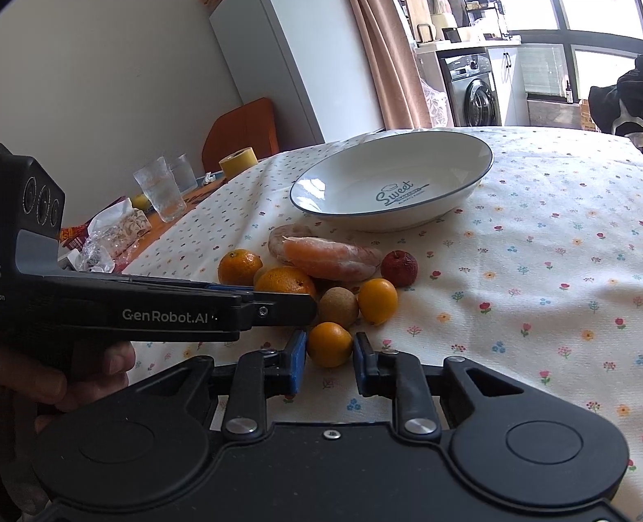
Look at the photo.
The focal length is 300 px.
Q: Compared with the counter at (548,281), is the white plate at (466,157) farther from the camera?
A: yes
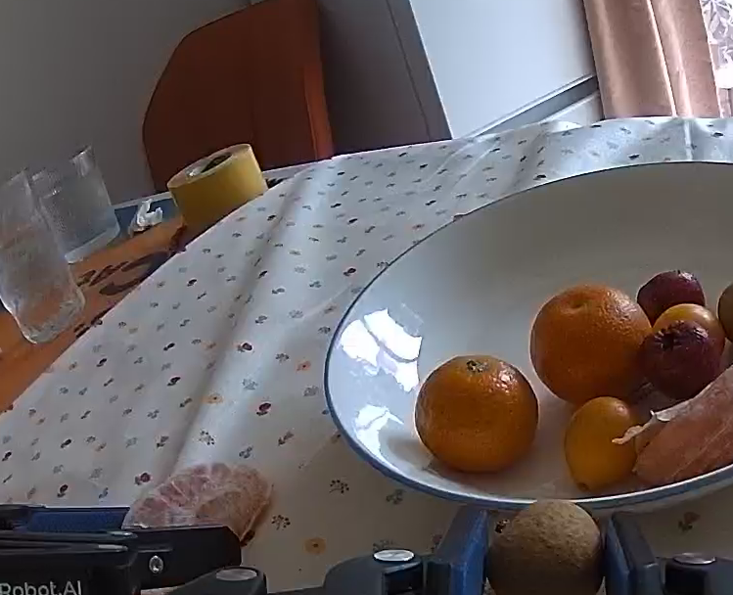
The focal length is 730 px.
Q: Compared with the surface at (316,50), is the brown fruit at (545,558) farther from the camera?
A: no
